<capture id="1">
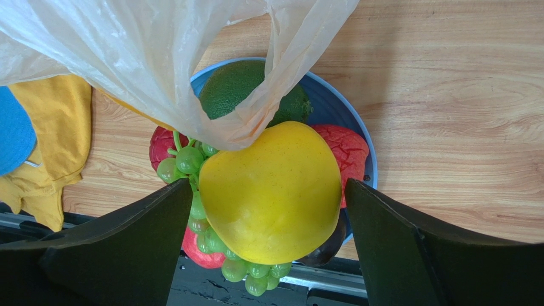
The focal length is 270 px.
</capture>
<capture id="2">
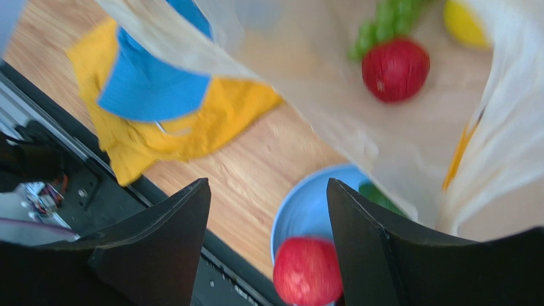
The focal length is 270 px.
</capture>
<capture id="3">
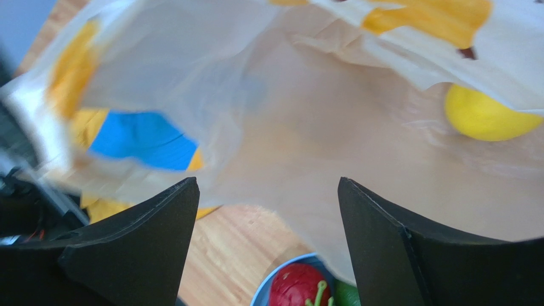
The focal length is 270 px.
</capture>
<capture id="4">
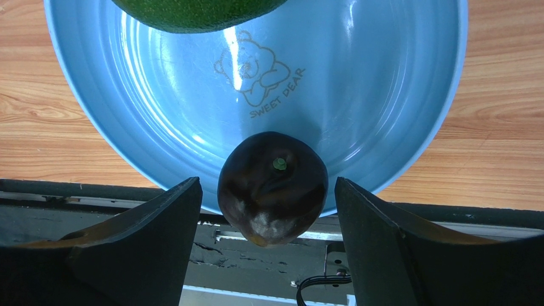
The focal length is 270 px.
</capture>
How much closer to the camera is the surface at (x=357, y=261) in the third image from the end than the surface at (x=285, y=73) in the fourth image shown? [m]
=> 0.057
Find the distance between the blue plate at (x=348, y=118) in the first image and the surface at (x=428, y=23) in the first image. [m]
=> 0.084
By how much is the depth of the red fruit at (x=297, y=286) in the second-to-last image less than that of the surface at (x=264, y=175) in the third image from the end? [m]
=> 0.101
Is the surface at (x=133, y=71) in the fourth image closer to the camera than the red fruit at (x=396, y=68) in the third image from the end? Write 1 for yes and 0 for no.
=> 1
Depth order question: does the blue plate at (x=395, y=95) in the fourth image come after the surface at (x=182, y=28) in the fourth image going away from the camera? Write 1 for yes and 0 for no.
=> 1
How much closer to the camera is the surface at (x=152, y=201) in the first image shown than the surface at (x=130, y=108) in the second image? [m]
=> 0.302
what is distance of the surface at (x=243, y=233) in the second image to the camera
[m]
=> 0.375
